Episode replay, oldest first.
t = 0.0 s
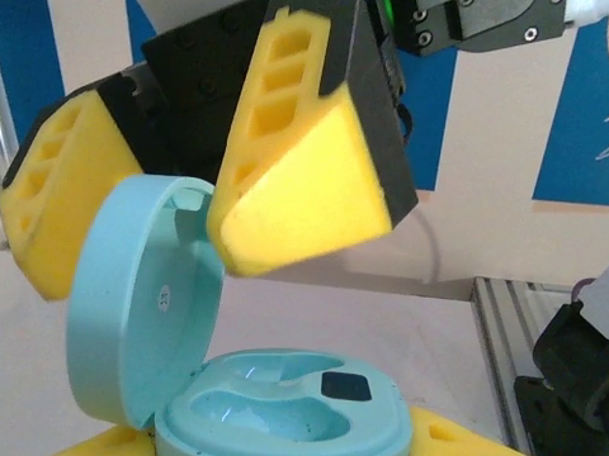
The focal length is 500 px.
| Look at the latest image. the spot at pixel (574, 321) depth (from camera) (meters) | 0.391 |
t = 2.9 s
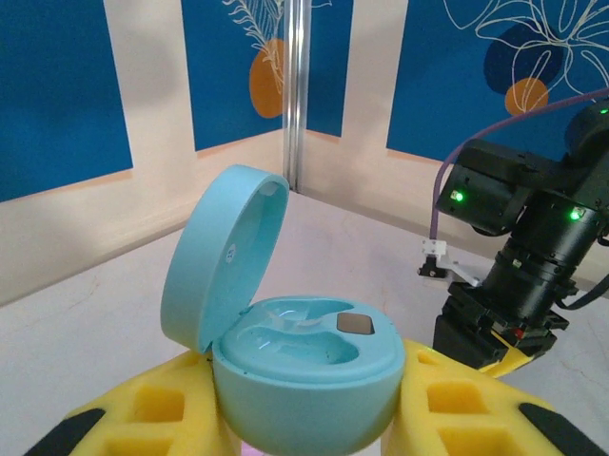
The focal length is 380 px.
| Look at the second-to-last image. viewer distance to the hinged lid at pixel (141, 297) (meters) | 0.066 |
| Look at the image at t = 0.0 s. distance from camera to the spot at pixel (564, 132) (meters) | 0.628 |
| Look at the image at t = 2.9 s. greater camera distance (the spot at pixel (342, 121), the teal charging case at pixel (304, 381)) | spot at pixel (342, 121) |
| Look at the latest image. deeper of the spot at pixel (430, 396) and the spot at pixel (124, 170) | spot at pixel (124, 170) |
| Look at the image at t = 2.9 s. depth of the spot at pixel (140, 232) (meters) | 0.662 |
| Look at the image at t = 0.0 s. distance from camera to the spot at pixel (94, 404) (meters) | 0.064 |
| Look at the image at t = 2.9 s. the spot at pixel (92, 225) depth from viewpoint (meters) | 0.588 |
